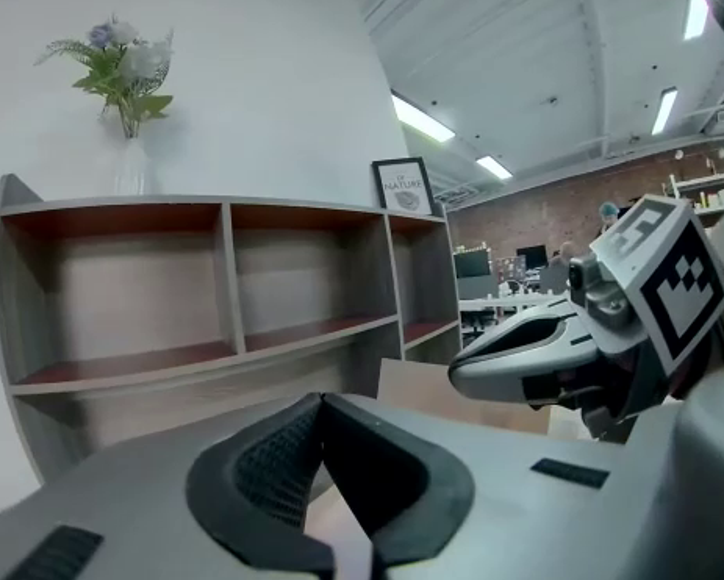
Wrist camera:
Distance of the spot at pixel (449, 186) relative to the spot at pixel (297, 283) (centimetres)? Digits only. 548
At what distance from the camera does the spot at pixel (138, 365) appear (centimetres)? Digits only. 23
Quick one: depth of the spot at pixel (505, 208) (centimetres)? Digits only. 537
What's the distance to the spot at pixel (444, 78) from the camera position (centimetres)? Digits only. 198
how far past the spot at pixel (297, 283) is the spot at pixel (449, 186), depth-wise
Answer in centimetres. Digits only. 451
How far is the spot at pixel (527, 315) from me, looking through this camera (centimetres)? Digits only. 20
